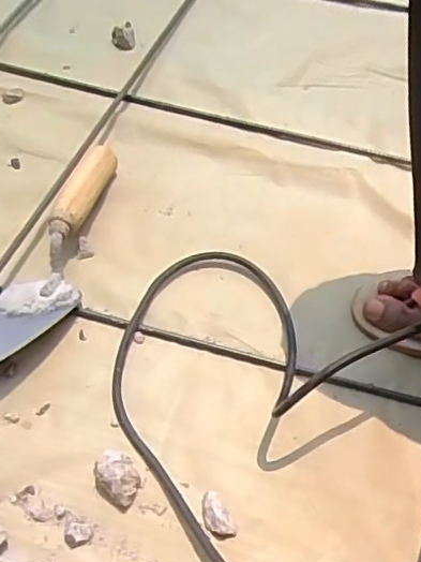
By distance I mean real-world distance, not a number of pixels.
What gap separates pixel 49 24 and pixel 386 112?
399 mm

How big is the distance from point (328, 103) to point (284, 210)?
16.2 cm

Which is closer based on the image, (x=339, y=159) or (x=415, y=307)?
(x=415, y=307)

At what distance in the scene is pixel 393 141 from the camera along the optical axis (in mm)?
670

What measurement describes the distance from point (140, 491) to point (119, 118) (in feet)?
1.300

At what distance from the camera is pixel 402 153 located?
66.3 cm

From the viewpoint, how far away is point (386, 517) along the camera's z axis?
0.474 m

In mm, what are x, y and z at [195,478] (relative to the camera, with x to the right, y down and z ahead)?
(-12, 161, 486)

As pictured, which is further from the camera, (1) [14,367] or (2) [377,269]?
(2) [377,269]

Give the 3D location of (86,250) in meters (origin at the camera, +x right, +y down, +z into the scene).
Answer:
(-0.119, -0.029, 0.592)

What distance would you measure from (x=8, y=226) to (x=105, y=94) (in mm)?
199

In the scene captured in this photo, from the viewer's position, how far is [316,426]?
0.512 metres

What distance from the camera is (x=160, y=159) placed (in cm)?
65.4

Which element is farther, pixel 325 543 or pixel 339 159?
pixel 339 159

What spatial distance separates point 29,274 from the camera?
0.575 m

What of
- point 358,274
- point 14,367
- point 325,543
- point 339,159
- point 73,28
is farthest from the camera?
point 73,28

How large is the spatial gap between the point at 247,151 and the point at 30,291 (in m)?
0.272

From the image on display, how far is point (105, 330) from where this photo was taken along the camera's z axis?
21.75 inches

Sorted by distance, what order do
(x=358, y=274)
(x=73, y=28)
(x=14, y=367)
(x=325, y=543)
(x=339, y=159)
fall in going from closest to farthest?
(x=325, y=543)
(x=14, y=367)
(x=358, y=274)
(x=339, y=159)
(x=73, y=28)

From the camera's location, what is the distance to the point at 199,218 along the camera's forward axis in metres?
0.624

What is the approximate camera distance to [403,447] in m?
0.504

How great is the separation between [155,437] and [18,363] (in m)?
0.138

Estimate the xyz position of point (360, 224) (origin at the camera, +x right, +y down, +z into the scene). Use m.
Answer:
(0.152, -0.056, 0.619)
